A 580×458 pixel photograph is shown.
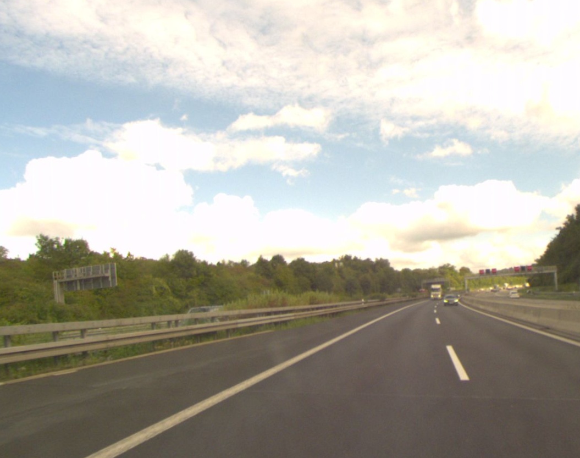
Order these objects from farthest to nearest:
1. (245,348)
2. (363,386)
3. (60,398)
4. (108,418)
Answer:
1. (245,348)
2. (60,398)
3. (363,386)
4. (108,418)

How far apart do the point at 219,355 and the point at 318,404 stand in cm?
827

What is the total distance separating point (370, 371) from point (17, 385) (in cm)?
729

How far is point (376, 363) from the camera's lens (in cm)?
1158

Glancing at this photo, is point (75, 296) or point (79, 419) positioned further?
point (75, 296)

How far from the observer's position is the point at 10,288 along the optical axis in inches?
2573

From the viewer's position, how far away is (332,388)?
8.70 meters

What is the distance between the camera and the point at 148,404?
27.6 ft

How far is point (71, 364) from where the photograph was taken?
1309 centimetres

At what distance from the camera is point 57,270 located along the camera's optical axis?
2932 inches

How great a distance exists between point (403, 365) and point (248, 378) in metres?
3.38

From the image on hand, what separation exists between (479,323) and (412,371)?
1617 cm

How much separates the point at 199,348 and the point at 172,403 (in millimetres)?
9103

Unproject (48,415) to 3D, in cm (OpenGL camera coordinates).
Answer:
(-350, -287, -819)

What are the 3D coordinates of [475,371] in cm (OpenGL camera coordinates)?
(384, -292, -949)

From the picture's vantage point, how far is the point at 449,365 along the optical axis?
10.4 meters

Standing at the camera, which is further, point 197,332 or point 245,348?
point 197,332

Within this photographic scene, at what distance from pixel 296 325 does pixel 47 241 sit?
56.4 metres

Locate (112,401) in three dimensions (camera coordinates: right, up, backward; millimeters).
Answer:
(-2882, -2971, -9015)

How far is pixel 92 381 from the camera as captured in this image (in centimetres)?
1131

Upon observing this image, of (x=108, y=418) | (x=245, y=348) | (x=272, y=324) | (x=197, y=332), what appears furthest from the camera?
(x=272, y=324)

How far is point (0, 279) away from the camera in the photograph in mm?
68504

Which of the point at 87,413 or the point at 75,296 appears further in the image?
the point at 75,296
